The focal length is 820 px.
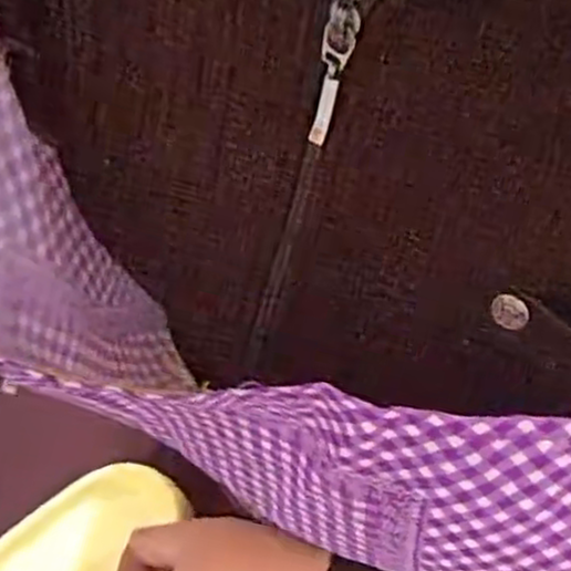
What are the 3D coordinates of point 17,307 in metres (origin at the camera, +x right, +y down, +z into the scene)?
(-0.080, 0.008, 0.258)

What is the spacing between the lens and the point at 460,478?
0.187 m

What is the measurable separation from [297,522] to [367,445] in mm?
94

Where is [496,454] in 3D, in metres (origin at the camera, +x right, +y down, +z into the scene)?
(0.048, 0.039, 0.180)

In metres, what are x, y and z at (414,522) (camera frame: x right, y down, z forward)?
(0.035, 0.064, 0.211)

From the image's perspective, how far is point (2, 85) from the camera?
23.8 cm

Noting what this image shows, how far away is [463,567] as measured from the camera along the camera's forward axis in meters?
0.216

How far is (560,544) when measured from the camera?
0.649 feet

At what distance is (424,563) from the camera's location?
0.741 feet

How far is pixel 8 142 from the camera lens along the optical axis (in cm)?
24.3

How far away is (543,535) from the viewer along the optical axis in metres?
0.196

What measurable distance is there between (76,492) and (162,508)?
54 millimetres

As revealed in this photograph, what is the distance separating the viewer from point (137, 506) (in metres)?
0.488

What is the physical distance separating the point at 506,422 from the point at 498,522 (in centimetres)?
3.7

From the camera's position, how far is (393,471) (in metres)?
0.199
